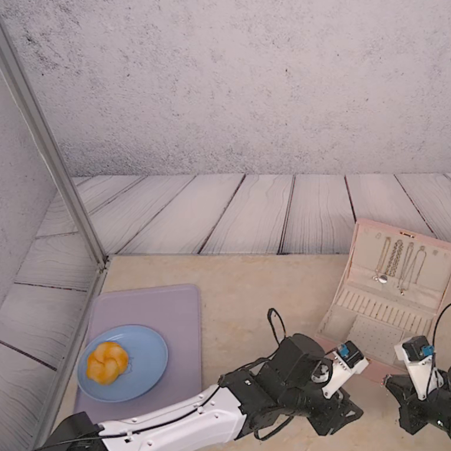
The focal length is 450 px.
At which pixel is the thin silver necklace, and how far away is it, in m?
(422, 254), 0.961 m
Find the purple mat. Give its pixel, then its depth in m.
(180, 323), 1.077 m
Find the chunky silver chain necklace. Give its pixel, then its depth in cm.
(392, 265), 100.9 cm
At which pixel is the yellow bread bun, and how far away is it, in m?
(106, 364), 0.977 m
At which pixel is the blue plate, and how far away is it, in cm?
(147, 349), 102.6 cm
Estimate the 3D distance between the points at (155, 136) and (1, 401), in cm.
63.0
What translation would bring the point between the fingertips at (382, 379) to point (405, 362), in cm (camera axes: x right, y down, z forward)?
1.4, -4.6, -9.6
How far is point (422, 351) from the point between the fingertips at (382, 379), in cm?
13.9
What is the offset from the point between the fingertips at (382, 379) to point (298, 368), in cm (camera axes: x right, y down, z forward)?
-15.2, -4.4, -13.9
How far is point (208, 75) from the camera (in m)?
0.904
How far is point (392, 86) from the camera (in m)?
0.917
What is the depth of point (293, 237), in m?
1.232
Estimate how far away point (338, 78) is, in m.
0.906
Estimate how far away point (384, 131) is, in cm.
99.3
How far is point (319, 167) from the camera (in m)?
1.064
